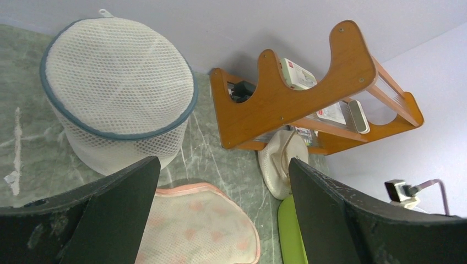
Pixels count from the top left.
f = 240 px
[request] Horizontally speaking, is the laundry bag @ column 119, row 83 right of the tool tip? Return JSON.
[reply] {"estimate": false}
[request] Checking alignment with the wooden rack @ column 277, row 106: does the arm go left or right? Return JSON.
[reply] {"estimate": "right"}
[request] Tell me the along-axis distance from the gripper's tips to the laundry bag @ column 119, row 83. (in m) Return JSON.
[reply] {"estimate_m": 0.132}
